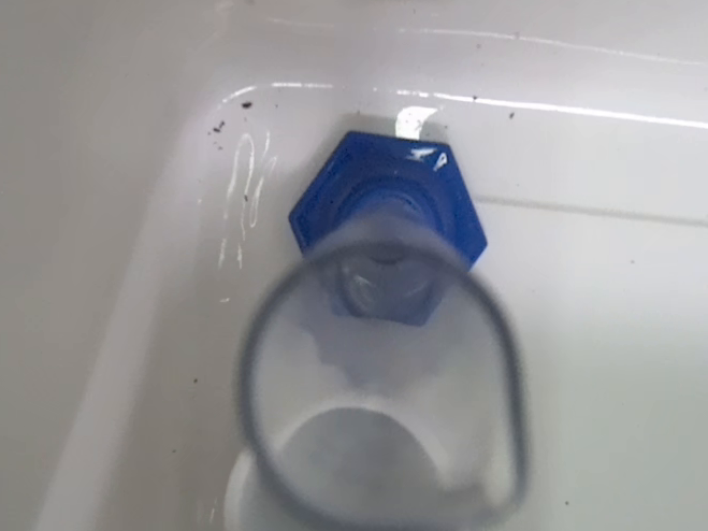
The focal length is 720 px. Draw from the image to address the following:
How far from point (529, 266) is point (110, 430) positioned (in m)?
0.103

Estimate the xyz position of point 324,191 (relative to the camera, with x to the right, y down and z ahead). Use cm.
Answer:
(-0.6, -1.5, 15.9)

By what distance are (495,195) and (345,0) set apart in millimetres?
52

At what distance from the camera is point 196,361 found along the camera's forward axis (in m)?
0.169

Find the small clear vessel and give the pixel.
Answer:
[383, 403]

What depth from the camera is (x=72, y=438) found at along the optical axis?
0.568 feet

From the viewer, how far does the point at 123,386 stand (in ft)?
0.561

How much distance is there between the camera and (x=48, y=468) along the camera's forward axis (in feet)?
0.573

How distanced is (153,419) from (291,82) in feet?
0.262

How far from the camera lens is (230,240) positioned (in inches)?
6.46

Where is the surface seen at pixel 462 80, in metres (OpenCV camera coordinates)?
(0.024, -0.038, 0.156)

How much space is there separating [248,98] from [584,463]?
110 mm

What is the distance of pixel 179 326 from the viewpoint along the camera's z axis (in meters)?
0.168

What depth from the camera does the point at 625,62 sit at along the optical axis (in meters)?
0.154

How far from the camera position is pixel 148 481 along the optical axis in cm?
17.5
